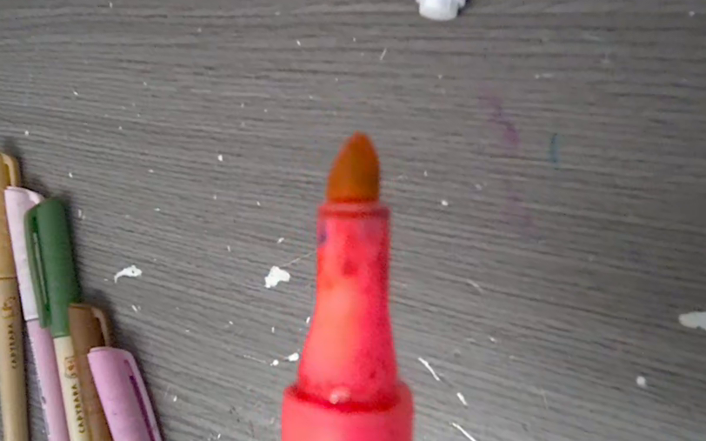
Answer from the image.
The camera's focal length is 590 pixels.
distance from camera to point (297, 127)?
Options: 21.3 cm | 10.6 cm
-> 21.3 cm
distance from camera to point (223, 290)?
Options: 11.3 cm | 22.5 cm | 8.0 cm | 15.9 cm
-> 22.5 cm
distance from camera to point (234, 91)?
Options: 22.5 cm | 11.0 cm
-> 22.5 cm
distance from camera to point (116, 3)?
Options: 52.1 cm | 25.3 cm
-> 25.3 cm
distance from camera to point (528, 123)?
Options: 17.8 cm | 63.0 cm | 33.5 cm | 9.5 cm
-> 17.8 cm
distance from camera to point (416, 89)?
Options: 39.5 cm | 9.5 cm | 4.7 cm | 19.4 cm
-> 19.4 cm
